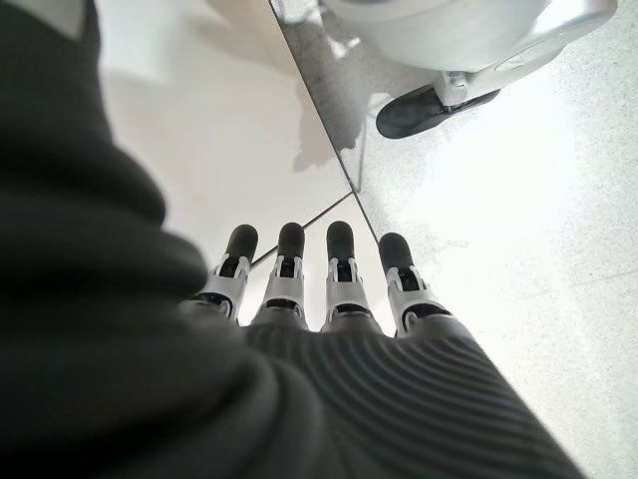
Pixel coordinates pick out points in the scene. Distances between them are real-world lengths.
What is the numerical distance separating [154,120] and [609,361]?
725 millimetres

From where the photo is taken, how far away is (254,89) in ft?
1.36

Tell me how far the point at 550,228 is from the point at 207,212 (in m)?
0.54

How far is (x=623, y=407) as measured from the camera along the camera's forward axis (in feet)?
1.68

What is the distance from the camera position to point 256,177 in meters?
0.33

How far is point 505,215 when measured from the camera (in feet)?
1.72

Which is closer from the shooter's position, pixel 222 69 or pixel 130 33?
pixel 130 33

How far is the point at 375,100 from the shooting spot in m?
0.56

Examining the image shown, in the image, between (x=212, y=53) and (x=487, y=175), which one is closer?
(x=212, y=53)

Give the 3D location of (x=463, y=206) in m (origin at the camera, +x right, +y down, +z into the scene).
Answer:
(0.278, -0.026, 0.538)

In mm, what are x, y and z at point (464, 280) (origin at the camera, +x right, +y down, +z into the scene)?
(288, 104, 554)

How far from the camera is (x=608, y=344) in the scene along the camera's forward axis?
0.51 m

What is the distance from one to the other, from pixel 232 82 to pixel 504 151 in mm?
433

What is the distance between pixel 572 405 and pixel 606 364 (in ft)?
0.29

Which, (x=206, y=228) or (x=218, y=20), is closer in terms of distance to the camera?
(x=206, y=228)

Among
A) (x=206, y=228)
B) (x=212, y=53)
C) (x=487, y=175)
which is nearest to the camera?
(x=206, y=228)

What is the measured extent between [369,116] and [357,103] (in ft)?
0.10

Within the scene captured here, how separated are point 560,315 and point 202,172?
601mm

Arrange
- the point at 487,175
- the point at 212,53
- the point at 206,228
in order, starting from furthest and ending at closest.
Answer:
the point at 487,175
the point at 212,53
the point at 206,228

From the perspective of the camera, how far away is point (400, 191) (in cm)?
56.1

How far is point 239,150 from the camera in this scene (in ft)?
1.07

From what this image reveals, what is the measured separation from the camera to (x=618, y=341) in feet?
1.65

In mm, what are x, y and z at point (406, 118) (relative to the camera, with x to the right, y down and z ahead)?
(175, -167, 514)
